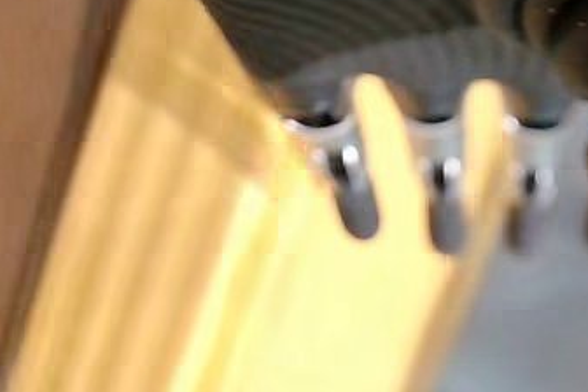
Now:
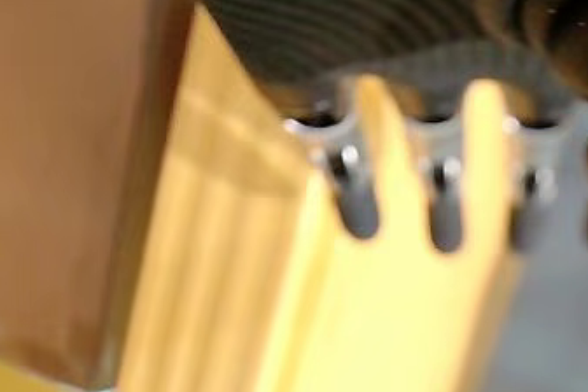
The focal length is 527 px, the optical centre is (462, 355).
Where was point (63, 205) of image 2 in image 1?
out of view
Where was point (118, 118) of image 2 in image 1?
[41, 126]
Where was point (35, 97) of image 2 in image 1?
out of view
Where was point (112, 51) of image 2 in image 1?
[42, 56]
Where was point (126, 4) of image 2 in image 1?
[62, 9]
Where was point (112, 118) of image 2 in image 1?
[35, 126]
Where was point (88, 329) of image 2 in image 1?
out of view
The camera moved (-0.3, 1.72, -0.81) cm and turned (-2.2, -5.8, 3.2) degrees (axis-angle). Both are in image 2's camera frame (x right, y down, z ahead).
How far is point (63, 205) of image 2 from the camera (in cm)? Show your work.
Same point in image 1: out of view, so can't triangulate
Depth by eye ~ 35.0 cm
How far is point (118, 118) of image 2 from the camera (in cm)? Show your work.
Same point in image 1: (41, 126)
Lens distortion: small
With the camera's turn undone = (41, 126) rotated by (2.2, 5.8, -3.2) degrees = (105, 140)
Shift in y = 140 - 118 = 22 px
Pixels from centre = 140 - 355 = -215 px
Depth = (focal length * move down - pixels from centre * move ahead) / shift = (527 * 1.72 - (-215) * (-0.81)) / 22 = (906.44 - 174.15) / 22 = 732.29 / 22 = 33.3 cm
